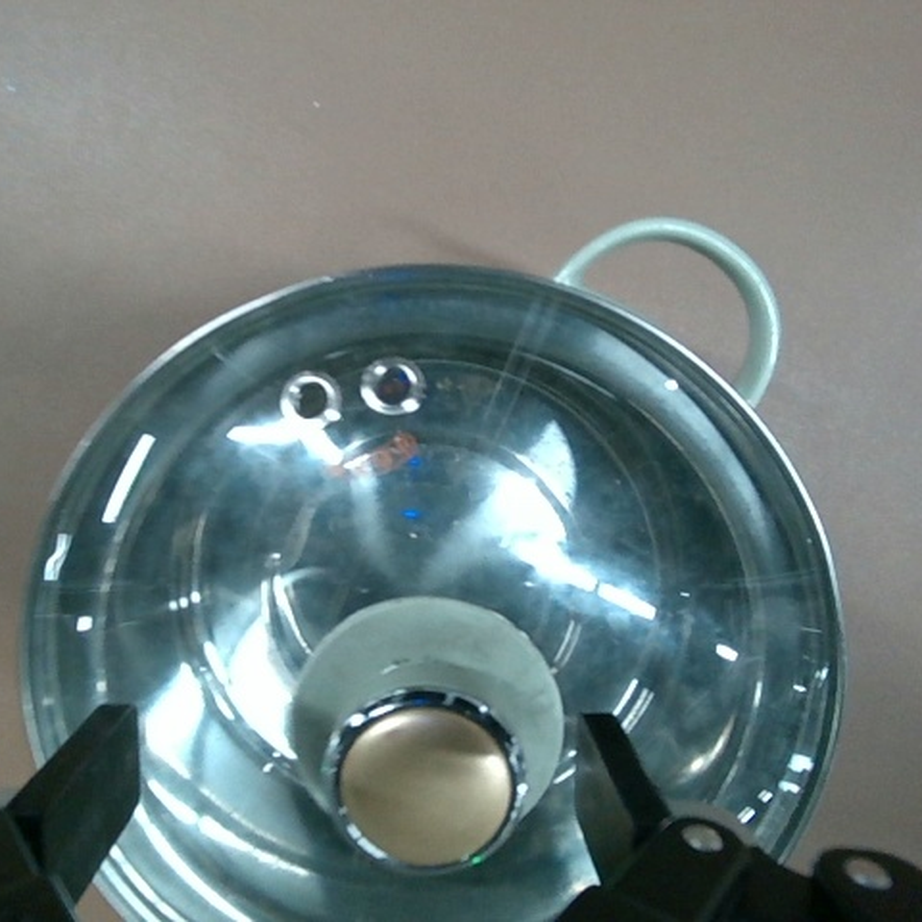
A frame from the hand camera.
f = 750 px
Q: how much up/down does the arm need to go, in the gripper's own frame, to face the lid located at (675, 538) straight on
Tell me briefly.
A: Shift 36 mm up to line up.
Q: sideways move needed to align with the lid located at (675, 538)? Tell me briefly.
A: 91 mm right, more or less.
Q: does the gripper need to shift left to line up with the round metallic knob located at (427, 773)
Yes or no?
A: No
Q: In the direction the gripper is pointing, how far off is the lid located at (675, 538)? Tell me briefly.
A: About 62 mm.
